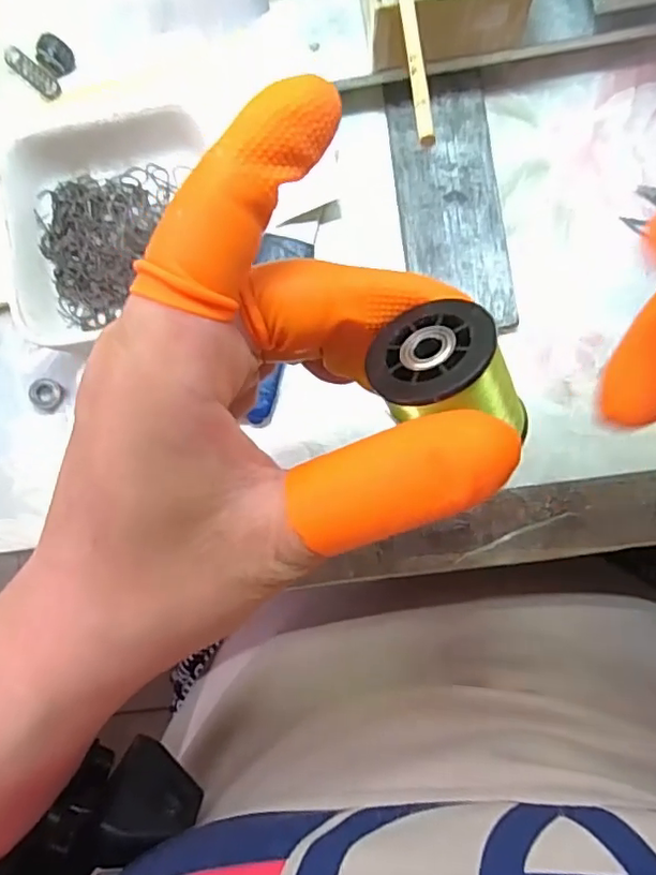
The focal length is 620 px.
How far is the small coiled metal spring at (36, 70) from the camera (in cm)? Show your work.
Opposite edges: (6, 48), (59, 97)
True span ≈ 3.0 cm
Span in the image = √((59 - 6)² + (97 - 48)²) = 72 px
Distance from the camera = focal length · true span / span in the image = 620 · 3.0 / 72 = 25.8 cm
